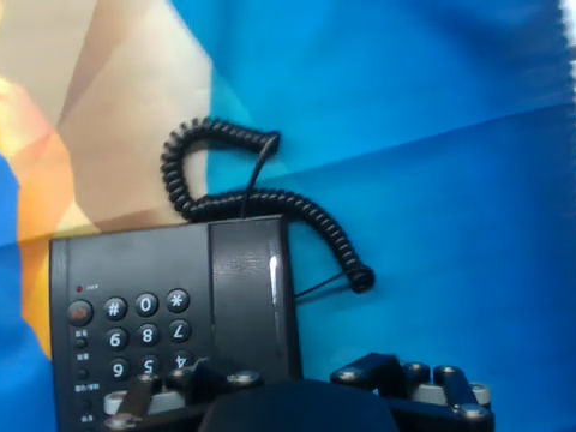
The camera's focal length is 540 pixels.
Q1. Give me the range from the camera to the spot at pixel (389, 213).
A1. Approx. 31.9 cm

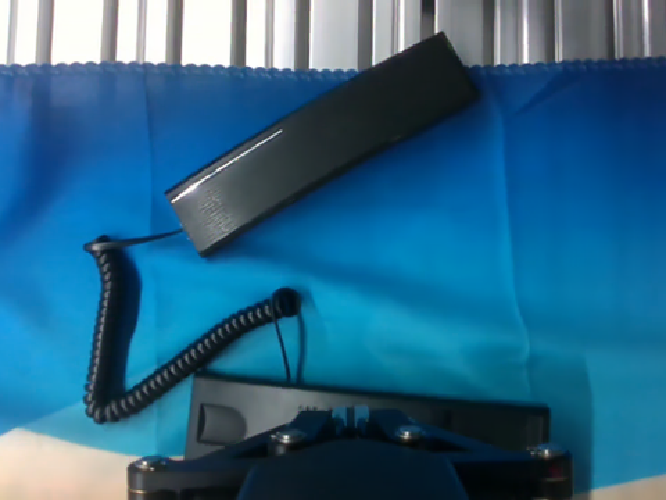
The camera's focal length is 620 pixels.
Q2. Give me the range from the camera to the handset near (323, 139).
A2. Approx. 35.9 cm

